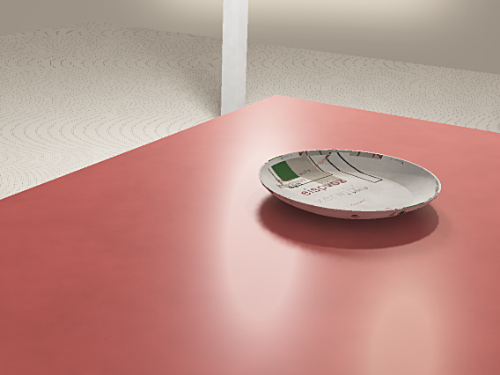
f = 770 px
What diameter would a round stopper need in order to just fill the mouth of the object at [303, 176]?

16 cm.

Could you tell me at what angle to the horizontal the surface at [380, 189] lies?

0°.

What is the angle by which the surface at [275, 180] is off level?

30°.

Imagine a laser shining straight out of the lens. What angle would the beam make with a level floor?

21°.

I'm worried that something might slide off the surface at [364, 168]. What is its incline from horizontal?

28°.

